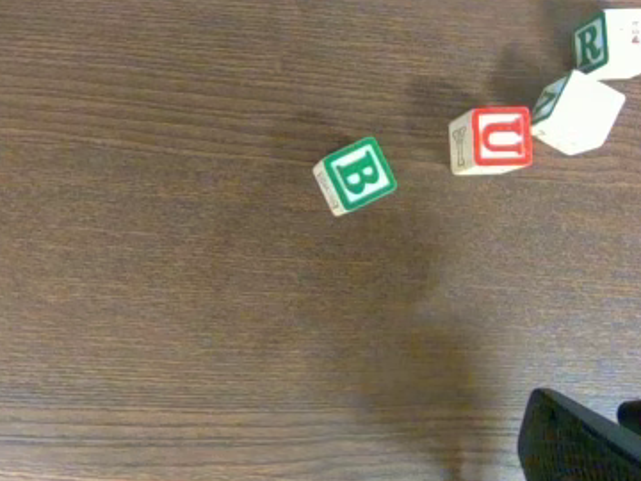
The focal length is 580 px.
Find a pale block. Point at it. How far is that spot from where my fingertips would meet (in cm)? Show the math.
Where the fingertips would meet: at (235, 425), depth ≈ 9.5 cm
Pale block: at (622, 38), depth ≈ 29.9 cm
Forward = object depth - fingertip depth = 29.9 - 9.5 = 20.4 cm
Right of the fingertips ≈ 20.0 cm
Down from the fingertips ≈ -12.9 cm
Total distance = √(forward² + right² + down²) = √(20.4² + 20.0² + (-12.9)²) = 31.3 cm
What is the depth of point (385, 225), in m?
0.321
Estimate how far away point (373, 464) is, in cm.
31.1
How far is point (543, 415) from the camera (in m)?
0.089
